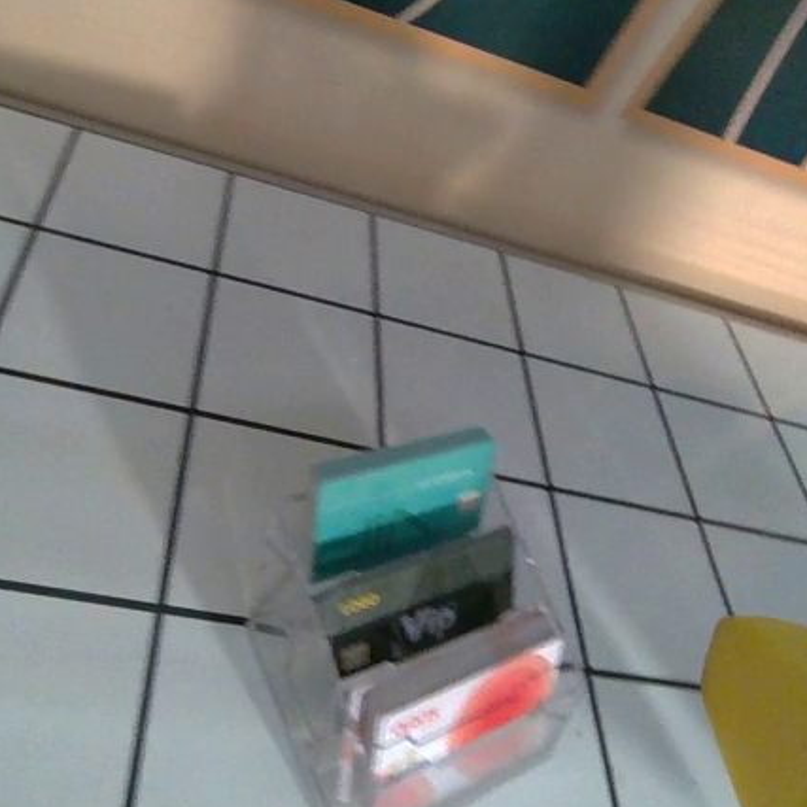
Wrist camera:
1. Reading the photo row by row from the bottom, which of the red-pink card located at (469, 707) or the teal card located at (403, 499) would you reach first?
The red-pink card.
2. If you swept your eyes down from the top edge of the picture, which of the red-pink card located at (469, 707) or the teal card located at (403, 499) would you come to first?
The teal card.
